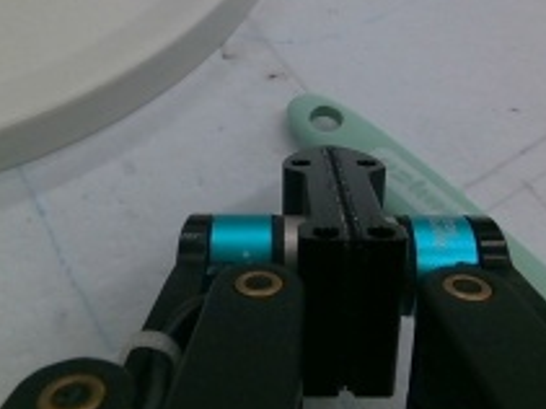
Input: Need to know the nearer one: the surface at (262, 68) or the surface at (14, 265).
Output: surface at (14, 265)
Input: Pick the nearer of the surface at (376, 125) and the surface at (384, 249).
Output: surface at (384, 249)
Input: Which of the two, the surface at (164, 120) or the surface at (174, 324), is further from the camera?
Output: surface at (164, 120)
Input: Report the depth value at the surface at (402, 73). I need it in mm.
Output: 134
Input: Next, the distance between the surface at (376, 125) and the surface at (14, 265). I need it in mm.
Output: 80
